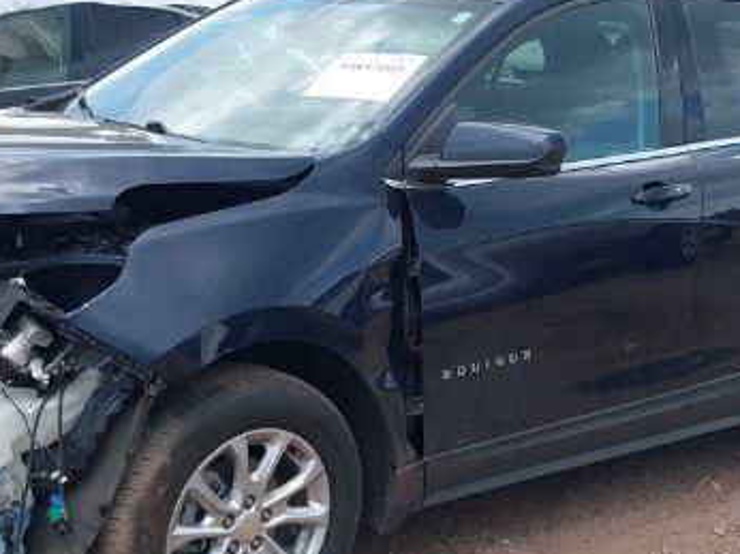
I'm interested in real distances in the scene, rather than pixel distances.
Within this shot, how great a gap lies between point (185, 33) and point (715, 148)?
6.36ft

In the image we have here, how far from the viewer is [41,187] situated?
3.57 meters

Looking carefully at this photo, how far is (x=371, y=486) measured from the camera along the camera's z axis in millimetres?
4151

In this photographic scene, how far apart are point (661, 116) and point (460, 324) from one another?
1.18 meters

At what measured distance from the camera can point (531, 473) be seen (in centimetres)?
453

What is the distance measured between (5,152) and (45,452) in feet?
2.71

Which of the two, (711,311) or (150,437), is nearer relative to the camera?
(150,437)

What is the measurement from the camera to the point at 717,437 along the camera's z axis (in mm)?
6049

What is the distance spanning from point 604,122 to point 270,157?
4.12 feet

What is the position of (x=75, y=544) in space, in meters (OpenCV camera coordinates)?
(-0.71, 0.65, 3.50)

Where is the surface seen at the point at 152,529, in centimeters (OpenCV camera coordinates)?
(-54, 63, 358)

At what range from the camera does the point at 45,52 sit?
809 centimetres

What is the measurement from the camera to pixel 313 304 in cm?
384

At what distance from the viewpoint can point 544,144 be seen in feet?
13.2

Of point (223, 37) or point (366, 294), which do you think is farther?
point (223, 37)

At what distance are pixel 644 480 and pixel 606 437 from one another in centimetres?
87

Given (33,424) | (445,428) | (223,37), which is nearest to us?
(33,424)

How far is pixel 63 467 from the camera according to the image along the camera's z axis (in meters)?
3.47

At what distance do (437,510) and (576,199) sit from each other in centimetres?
129

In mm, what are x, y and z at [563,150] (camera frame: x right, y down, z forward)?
(542, -352, 4076)

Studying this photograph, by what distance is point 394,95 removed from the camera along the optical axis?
4.27 metres

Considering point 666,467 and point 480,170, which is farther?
point 666,467

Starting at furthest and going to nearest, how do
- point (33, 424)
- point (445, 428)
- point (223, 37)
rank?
point (223, 37)
point (445, 428)
point (33, 424)
